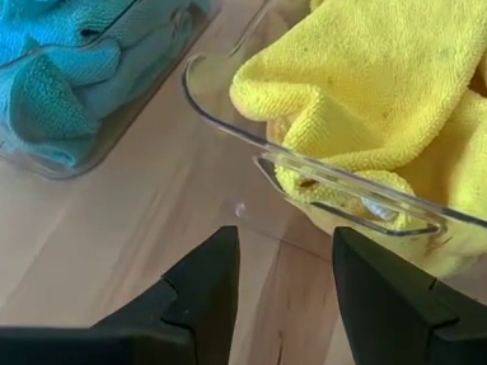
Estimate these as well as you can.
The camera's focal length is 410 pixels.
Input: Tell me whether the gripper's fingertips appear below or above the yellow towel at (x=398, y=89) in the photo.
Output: below
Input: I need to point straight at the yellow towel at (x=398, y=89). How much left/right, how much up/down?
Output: right 5.8 cm and up 2.8 cm
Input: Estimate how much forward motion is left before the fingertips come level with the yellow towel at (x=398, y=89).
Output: 10.0 cm
